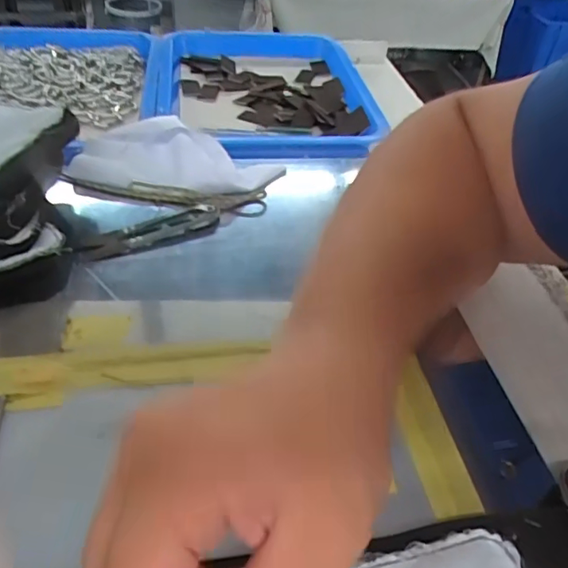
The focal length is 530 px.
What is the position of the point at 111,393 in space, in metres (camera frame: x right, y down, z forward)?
(-0.092, 0.058, 0.281)

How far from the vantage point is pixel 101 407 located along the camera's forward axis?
0.277 meters

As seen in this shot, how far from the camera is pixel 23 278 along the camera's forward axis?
0.340 m

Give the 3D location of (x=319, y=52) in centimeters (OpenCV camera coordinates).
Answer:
(4.4, -28.9, 65.7)

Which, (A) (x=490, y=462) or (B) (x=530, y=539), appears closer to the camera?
(B) (x=530, y=539)

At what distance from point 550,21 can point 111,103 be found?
234.9cm

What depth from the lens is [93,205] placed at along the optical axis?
1.353ft

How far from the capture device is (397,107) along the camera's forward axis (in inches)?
31.61

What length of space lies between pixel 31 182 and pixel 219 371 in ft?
0.603

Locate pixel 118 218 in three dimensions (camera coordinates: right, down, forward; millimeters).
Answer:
(-129, -51, 409)

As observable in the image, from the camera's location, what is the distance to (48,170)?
0.360 metres

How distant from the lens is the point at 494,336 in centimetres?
36.7

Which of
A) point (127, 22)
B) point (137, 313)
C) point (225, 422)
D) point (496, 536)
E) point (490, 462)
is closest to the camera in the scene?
point (225, 422)

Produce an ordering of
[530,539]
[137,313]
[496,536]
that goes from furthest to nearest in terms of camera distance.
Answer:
[137,313], [530,539], [496,536]

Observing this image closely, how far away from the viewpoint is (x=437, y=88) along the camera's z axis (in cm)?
244.7

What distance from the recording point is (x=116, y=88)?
1.873 ft

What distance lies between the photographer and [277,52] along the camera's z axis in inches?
26.87

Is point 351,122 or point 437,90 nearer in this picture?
point 351,122

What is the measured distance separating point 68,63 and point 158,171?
10.62 inches

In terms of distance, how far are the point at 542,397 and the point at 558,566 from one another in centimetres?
12.1

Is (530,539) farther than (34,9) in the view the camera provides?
No

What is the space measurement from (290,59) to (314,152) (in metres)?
0.242

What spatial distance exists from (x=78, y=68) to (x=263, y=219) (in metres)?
0.344
